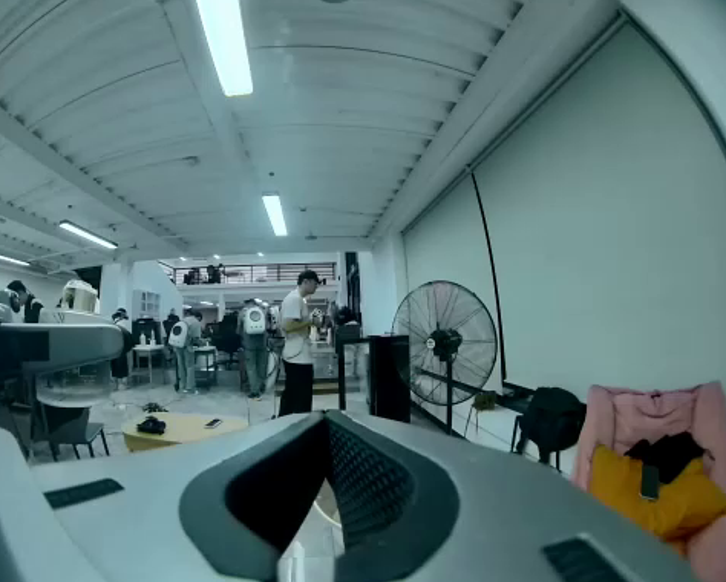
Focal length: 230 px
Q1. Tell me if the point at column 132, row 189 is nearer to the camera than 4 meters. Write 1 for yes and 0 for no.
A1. 1

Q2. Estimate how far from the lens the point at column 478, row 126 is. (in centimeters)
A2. 160.1 centimeters

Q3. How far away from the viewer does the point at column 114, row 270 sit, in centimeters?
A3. 356.5 centimeters

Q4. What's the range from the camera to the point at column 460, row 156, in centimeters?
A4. 200.0 centimeters

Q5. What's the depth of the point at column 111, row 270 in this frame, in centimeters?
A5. 352.6 centimeters

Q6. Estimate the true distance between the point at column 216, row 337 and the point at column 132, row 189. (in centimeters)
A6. 317.1 centimeters

